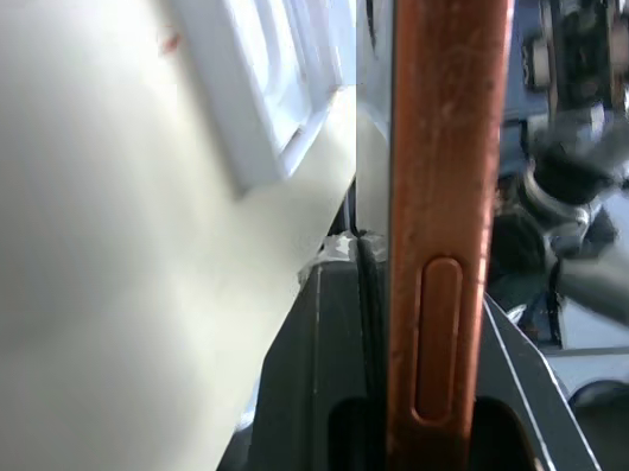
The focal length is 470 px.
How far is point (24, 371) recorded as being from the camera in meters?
0.10

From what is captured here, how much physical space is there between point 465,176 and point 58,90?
100 mm

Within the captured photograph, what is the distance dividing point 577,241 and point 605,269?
0.03m

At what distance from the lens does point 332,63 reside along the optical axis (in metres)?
0.27

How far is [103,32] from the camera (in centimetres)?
12.4

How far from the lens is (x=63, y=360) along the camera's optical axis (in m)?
0.11

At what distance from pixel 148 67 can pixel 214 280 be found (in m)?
0.07

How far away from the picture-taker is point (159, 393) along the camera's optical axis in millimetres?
136

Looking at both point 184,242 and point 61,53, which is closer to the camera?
point 61,53

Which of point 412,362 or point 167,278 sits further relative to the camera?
point 167,278

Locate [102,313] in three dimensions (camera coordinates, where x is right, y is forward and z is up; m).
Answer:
(-0.053, 0.119, -0.020)

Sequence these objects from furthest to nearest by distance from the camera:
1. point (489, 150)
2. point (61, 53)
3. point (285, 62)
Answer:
1. point (285, 62)
2. point (61, 53)
3. point (489, 150)

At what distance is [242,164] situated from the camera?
7.28 inches

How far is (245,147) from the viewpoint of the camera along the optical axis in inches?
7.22

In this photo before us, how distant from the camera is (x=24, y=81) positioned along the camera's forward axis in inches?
3.99

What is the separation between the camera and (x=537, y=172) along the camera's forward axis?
384mm

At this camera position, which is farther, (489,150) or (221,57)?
(221,57)

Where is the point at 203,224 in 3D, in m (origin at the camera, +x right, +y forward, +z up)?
(-0.038, 0.162, 0.004)

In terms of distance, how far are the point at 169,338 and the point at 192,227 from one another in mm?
37

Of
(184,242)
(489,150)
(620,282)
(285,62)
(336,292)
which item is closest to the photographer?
(489,150)

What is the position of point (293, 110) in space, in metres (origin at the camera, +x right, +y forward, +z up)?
(-0.010, 0.224, 0.060)

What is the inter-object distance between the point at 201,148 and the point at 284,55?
8.2 cm

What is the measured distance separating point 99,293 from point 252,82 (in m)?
0.10
